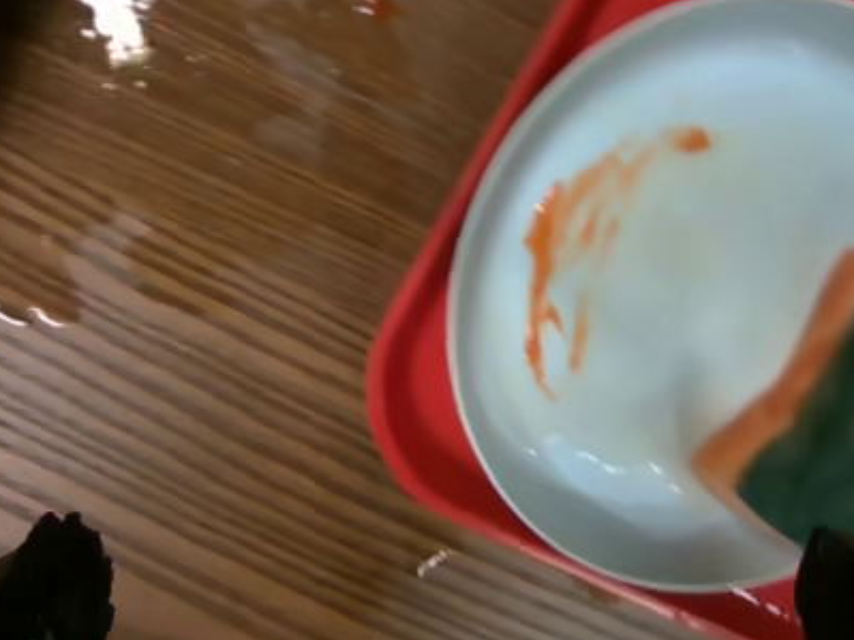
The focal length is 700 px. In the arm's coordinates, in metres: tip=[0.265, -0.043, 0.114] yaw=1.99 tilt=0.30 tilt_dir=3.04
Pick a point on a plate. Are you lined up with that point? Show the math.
Plate: pixel (763, 133)
Spot straight below the gripper: (390, 357)
Gap right in the image ~ 0.118 m
Gap up in the image ~ 0.067 m
Image right, in the arm's axes = (cos(yaw), sin(yaw)) = (cos(1.99), sin(1.99)) = (-0.407, 0.913)
Image up, in the arm's axes = (-sin(yaw), cos(yaw)) = (-0.913, -0.407)
Move = gap right * image right + gap up * image up = 0.118 * (-0.407, 0.913) + 0.067 * (-0.913, -0.407) = (-0.109, 0.080) m
New position = tip + move = (0.265, -0.043) + (-0.109, 0.080) = (0.156, 0.037) m
Distance to move = sqrt((-0.109)**2 + 0.080**2) = 0.135 m
Lined up (within 0.02 m)? 0.135 >= 0.02, so no
